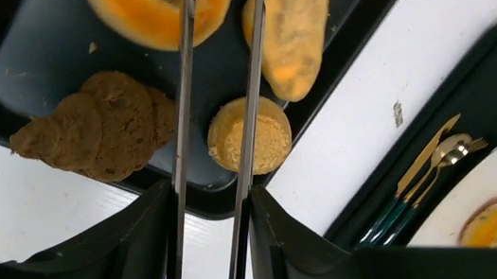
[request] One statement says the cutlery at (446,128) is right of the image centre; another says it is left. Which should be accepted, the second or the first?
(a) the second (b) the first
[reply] (b)
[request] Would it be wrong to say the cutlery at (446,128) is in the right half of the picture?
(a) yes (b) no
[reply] (b)
